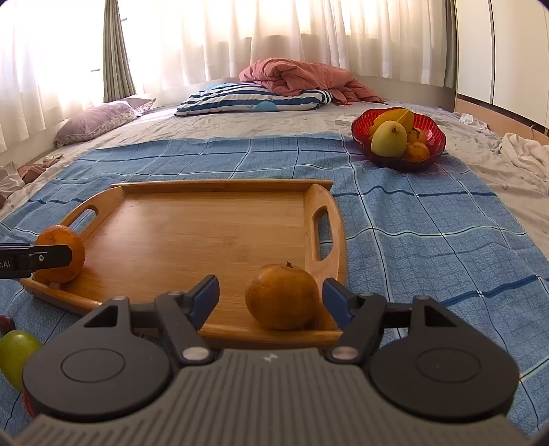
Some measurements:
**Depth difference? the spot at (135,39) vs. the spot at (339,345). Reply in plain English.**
Depth difference is 1198 millimeters.

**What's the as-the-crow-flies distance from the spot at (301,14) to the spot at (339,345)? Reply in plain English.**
Around 1717 millimeters, point to point.

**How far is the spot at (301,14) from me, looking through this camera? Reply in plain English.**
1190 millimeters, roughly.

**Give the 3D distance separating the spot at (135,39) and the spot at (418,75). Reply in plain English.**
About 1913 millimeters, straight-line.

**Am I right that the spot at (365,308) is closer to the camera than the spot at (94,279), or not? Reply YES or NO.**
YES.

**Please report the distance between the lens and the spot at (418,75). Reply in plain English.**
Looks like 1267 millimeters.

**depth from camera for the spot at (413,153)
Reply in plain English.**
Somewhere near 440 millimeters.

